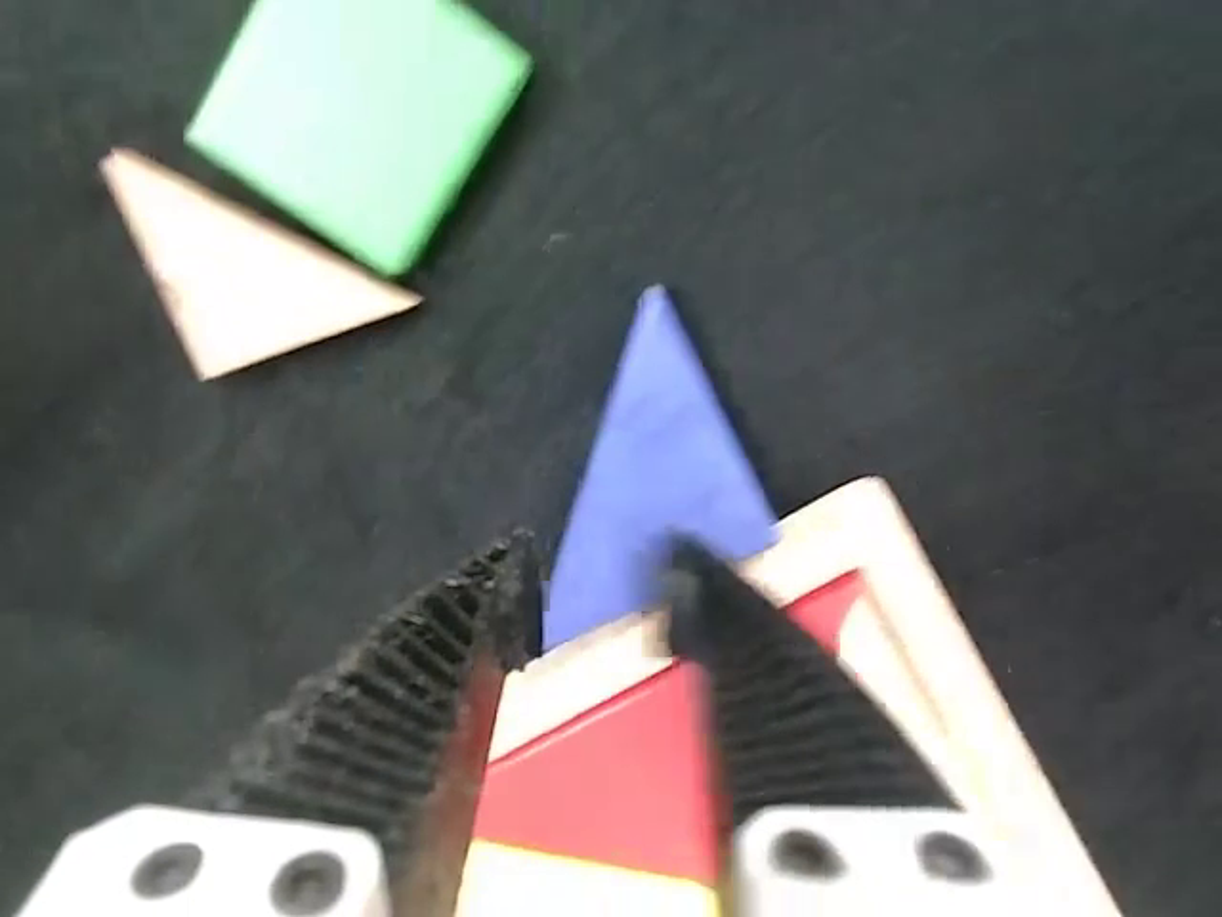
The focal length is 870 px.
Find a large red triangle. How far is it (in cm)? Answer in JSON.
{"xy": [613, 788], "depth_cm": 16.9}
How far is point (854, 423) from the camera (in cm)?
14.8
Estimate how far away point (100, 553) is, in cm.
15.3
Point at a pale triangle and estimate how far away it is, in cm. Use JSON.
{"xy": [249, 287], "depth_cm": 13.5}
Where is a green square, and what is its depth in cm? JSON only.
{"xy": [354, 109], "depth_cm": 12.3}
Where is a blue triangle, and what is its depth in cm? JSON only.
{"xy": [669, 469], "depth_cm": 14.8}
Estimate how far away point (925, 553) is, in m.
0.157
